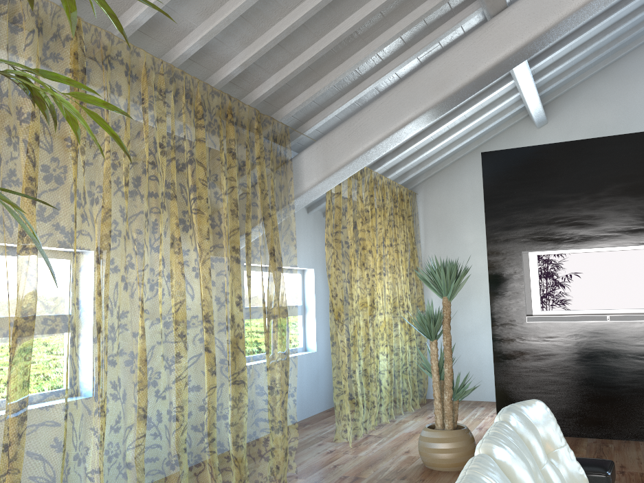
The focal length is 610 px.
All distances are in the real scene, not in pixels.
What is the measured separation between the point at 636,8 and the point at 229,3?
180 inches

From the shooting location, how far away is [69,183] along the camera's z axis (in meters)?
7.54

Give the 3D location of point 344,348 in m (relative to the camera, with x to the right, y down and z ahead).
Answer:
(0.55, 2.62, 14.95)

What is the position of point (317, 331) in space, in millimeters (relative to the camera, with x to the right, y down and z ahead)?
(-55, 1018, 6902)

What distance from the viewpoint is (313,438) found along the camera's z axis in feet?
18.2

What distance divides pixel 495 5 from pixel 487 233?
2.24m

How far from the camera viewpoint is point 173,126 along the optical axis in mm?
11710

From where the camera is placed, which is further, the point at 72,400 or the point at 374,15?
the point at 72,400

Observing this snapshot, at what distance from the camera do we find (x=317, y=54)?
409 cm

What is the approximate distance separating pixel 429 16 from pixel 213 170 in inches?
197

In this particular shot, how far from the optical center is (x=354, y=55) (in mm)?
4418

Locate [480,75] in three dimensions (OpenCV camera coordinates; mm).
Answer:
(1123, -1172, 4306)

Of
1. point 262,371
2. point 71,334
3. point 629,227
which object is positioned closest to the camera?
point 629,227

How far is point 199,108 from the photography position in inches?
510

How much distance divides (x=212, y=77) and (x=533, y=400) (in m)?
2.68

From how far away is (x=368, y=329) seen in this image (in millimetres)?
17320

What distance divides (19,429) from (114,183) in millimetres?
4867

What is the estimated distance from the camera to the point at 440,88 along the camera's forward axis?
438cm

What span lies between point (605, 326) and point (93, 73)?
639 centimetres

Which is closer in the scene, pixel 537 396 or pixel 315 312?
pixel 537 396

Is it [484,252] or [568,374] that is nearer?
[568,374]

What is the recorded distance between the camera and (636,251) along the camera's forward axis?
16.9 ft

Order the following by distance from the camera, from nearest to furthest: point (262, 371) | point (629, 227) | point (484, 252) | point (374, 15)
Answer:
point (374, 15)
point (629, 227)
point (484, 252)
point (262, 371)
